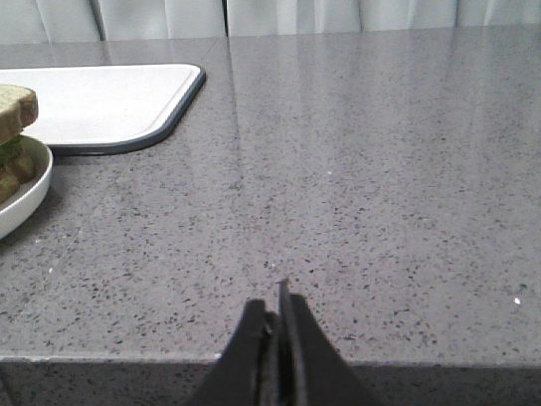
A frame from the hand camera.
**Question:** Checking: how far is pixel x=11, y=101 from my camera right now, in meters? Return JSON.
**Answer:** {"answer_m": 0.308}

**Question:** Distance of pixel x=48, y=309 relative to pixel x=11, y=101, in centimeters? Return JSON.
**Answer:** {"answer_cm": 15.0}

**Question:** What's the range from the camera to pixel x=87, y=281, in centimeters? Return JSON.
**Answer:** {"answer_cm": 24.6}

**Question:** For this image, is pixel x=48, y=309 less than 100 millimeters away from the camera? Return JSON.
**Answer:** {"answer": false}

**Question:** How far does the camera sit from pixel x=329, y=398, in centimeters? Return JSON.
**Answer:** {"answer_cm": 7.3}

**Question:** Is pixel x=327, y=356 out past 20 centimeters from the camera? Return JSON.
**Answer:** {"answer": false}

